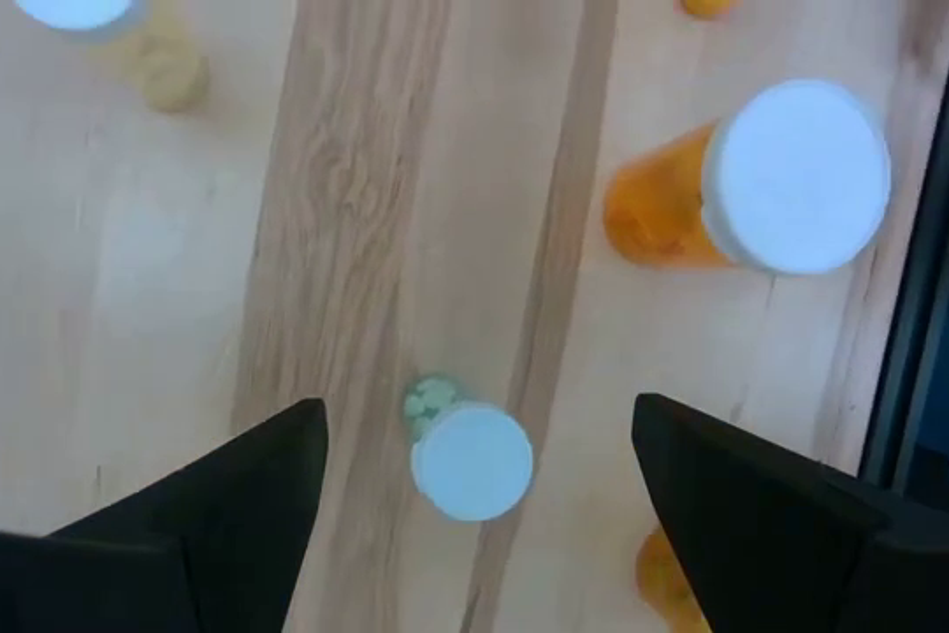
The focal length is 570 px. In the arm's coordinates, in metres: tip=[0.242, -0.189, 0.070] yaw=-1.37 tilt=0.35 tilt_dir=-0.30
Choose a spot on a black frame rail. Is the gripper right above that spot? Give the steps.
Black frame rail: at (930, 264)
Where the gripper would land: (466, 411)
Offset right in the picture ≈ 0.191 m
Offset up in the picture ≈ 0.036 m
Picture right, in the arm's axes = (cos(yaw), sin(yaw)) = (cos(-1.37), sin(-1.37)) = (0.199, -0.980)
Picture up, in the arm's axes = (-sin(yaw), cos(yaw)) = (0.980, 0.199)
Move = offset right · picture right + offset up · picture up = 0.191 · (0.199, -0.980) + 0.036 · (0.980, 0.199) = (0.073, -0.180) m
Target = tip + move = (0.242, -0.189) + (0.073, -0.180) = (0.315, -0.369) m
Length of the move = √(0.073² + (-0.180)²) = 0.194 m
Lined up (within 0.02 m)? 0.194 ≥ 0.02, so no
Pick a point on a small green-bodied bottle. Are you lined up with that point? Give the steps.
Small green-bodied bottle: at (471, 461)
Where the gripper would land: (466, 411)
Offset right in the picture ≈ 0.001 m
Offset up in the picture ≈ -0.011 m
Picture right, in the arm's axes = (cos(yaw), sin(yaw)) = (cos(-1.37), sin(-1.37)) = (0.199, -0.980)
Picture up, in the arm's axes = (-sin(yaw), cos(yaw)) = (0.980, 0.199)
Move = offset right · picture right + offset up · picture up = 0.001 · (0.199, -0.980) + (-0.011) · (0.980, 0.199) = (-0.011, -0.003) m
Target = tip + move = (0.242, -0.189) + (-0.011, -0.003) = (0.231, -0.192) m
Length of the move = √((-0.011)² + (-0.003)²) = 0.011 m
Lined up (within 0.02 m)? 0.011 < 0.02, so yes
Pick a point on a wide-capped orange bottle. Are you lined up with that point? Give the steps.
Wide-capped orange bottle: at (800, 176)
Where the gripper would land: (466, 411)
Offset right in the picture ≈ 0.074 m
Offset up in the picture ≈ 0.050 m
Picture right, in the arm's axes = (cos(yaw), sin(yaw)) = (cos(-1.37), sin(-1.37)) = (0.199, -0.980)
Picture up, in the arm's axes = (-sin(yaw), cos(yaw)) = (0.980, 0.199)
Move = offset right · picture right + offset up · picture up = 0.074 · (0.199, -0.980) + 0.050 · (0.980, 0.199) = (0.064, -0.063) m
Target = tip + move = (0.242, -0.189) + (0.064, -0.063) = (0.306, -0.252) m
Length of the move = √(0.064² + (-0.063)²) = 0.090 m
Lined up (within 0.02 m)? 0.090 ≥ 0.02, so no
